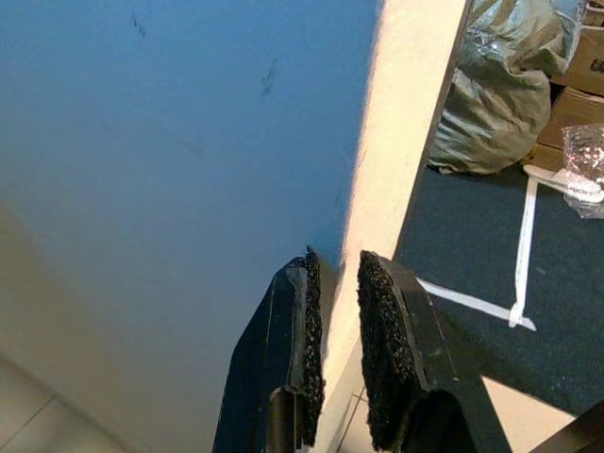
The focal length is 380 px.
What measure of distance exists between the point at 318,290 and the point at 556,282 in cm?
115.9

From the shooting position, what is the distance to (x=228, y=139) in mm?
111

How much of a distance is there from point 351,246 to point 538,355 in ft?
3.18

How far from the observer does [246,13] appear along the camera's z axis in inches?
3.33

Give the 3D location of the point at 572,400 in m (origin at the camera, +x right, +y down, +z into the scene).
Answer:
(0.579, 0.379, 0.798)

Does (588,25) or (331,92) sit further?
(588,25)

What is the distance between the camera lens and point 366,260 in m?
0.10

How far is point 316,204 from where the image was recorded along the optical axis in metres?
0.10

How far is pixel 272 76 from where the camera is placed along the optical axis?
8.9 cm

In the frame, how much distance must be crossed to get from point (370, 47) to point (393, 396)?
0.07 meters

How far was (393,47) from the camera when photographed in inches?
3.18

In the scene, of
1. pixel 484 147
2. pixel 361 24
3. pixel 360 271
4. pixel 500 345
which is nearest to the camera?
pixel 361 24

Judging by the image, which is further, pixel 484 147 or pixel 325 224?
pixel 484 147

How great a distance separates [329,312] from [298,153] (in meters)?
0.05

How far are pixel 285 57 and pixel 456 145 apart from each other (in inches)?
49.62

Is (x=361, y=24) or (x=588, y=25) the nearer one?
(x=361, y=24)

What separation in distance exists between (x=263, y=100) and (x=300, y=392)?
6.8cm

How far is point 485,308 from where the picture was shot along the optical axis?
951mm

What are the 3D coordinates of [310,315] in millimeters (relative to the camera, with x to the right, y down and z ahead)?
(2, 20, 80)

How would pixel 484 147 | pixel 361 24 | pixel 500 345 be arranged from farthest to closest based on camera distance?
pixel 484 147, pixel 500 345, pixel 361 24

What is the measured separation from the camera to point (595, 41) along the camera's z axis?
1101 mm

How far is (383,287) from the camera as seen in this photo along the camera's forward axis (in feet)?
0.28

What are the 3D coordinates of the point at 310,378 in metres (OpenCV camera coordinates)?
(0.002, 0.029, 0.070)
